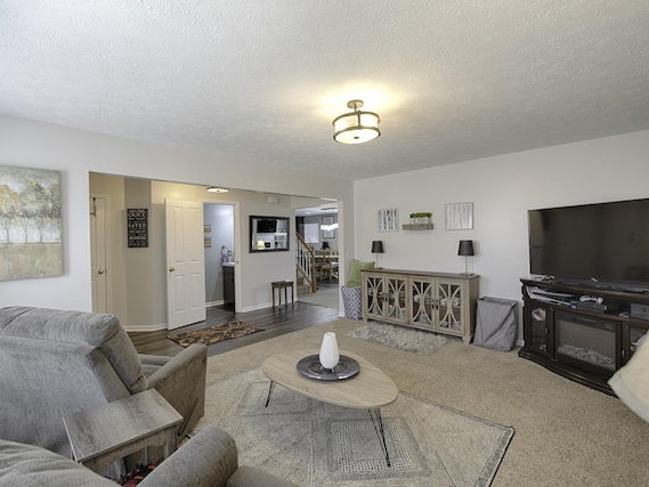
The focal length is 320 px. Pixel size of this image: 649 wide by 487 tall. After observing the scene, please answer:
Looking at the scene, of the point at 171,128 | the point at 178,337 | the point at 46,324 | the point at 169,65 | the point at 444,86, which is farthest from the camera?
the point at 178,337

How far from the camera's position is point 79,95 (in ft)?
7.17

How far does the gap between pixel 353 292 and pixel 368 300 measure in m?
0.31

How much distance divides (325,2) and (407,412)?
2716mm

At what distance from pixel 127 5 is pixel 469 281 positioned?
4172 millimetres

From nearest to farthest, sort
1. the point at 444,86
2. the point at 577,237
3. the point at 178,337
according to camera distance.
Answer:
1. the point at 444,86
2. the point at 577,237
3. the point at 178,337

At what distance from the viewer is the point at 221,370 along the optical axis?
3342 millimetres

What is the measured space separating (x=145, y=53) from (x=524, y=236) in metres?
4.27

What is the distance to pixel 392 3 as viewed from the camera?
4.75ft

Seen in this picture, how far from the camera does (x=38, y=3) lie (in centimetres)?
134

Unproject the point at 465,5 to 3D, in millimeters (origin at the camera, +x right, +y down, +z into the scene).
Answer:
(627, -1061, 1474)

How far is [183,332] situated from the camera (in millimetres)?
4709

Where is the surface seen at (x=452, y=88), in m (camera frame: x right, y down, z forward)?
(0.87, -1.07, 2.27)

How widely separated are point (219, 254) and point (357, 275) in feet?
10.3

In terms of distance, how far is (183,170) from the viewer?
3.50 metres

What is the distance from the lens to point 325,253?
443 inches

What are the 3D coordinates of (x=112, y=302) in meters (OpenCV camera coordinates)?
(-3.15, 0.88, 4.66)

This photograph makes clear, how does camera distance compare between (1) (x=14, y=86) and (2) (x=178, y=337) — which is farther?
(2) (x=178, y=337)

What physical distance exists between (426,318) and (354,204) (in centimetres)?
236

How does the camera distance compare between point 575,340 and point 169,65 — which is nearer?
point 169,65

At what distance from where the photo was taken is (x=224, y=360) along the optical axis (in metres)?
3.59

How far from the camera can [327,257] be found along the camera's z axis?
10.6 m
